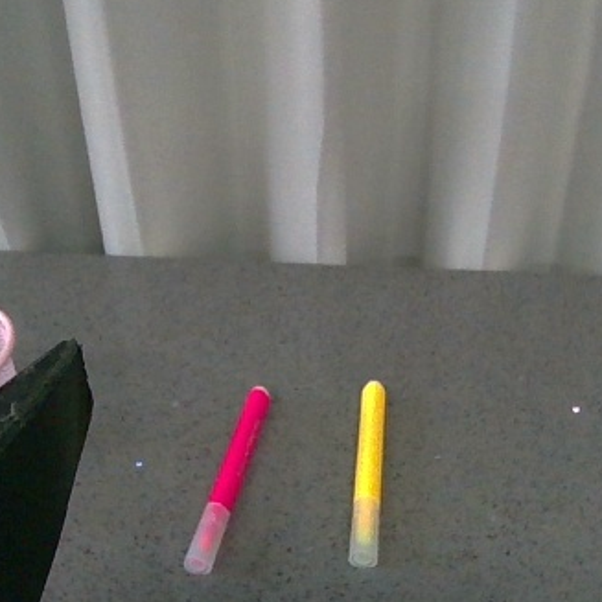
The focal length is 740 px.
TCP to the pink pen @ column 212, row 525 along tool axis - 18.3 centimetres
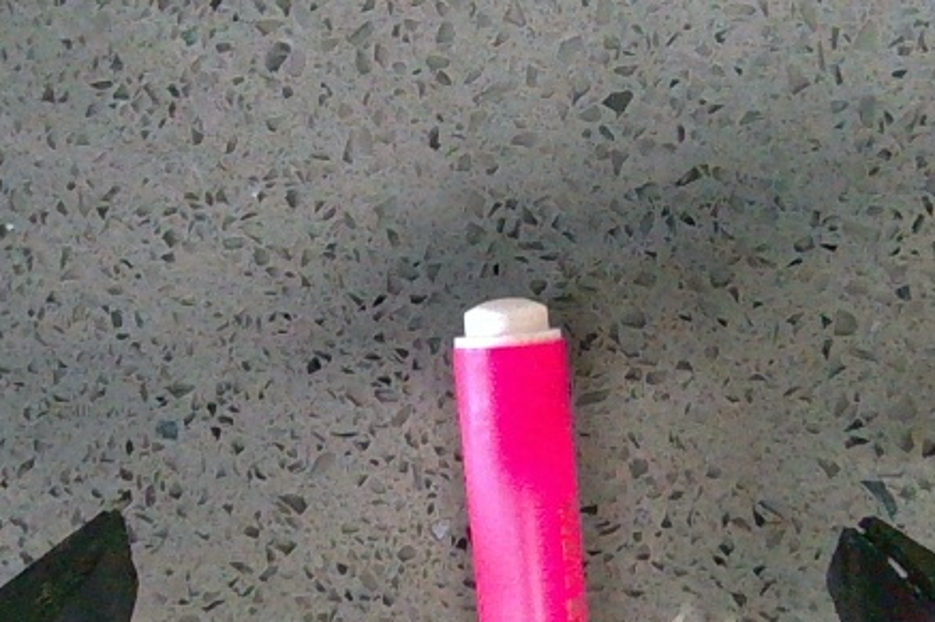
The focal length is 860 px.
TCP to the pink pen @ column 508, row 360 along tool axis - 2.0 centimetres
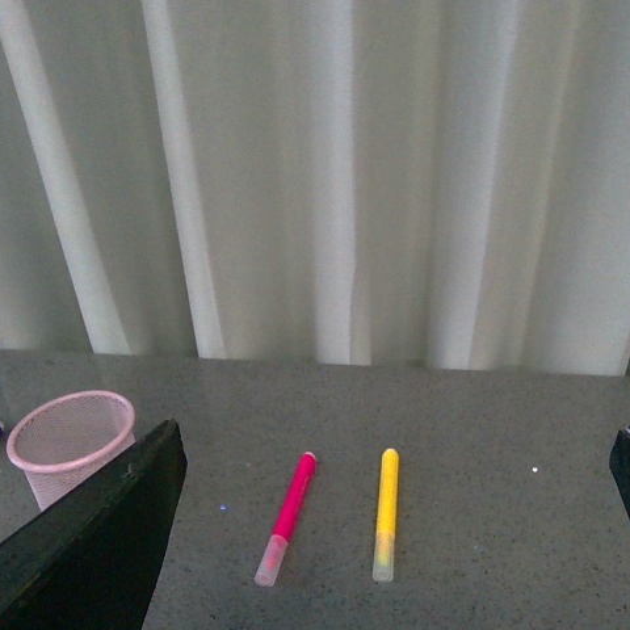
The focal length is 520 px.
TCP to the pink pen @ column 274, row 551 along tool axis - 18.3 centimetres
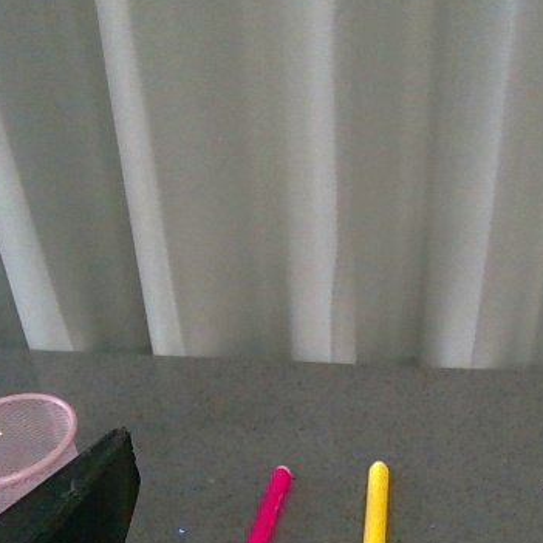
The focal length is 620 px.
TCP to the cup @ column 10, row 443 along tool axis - 24.6 centimetres
